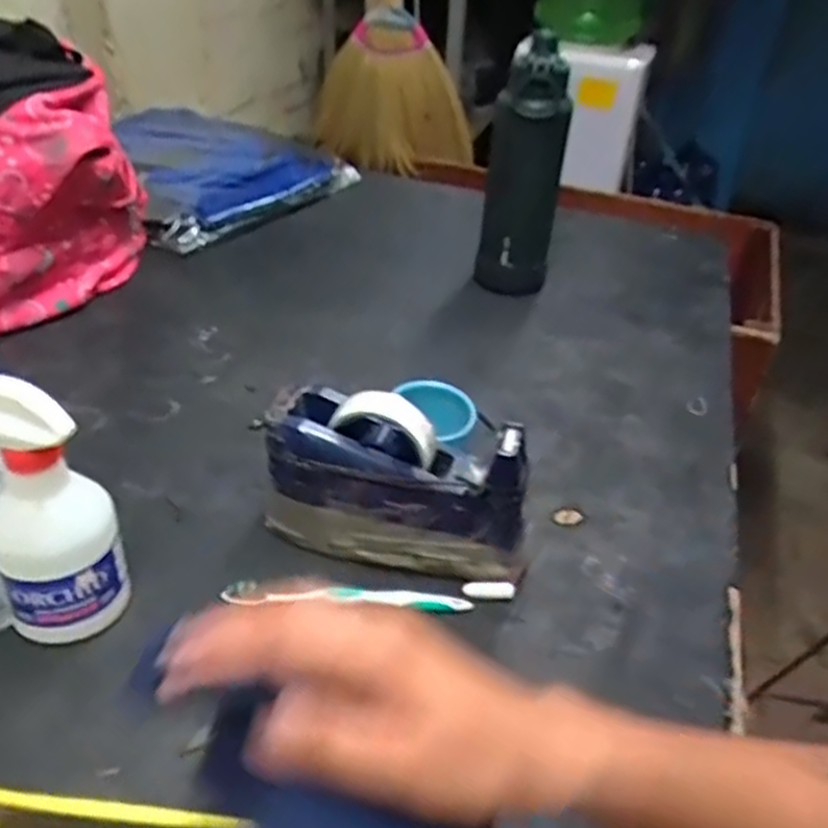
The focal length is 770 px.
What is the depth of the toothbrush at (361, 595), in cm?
56.6
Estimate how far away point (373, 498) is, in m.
0.556
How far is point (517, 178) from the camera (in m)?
0.910
